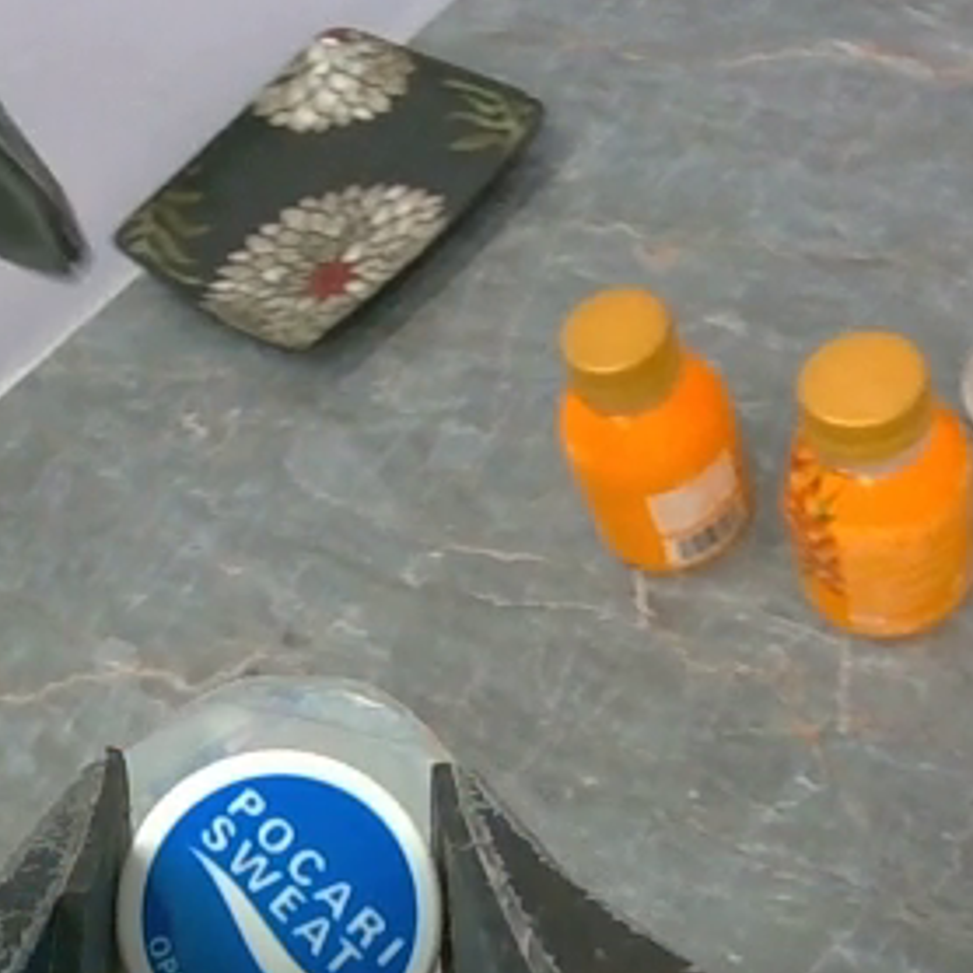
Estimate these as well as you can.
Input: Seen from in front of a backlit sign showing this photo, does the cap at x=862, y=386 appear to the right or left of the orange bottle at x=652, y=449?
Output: Right.
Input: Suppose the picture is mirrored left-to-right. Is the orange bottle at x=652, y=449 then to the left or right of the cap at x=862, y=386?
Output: Right.
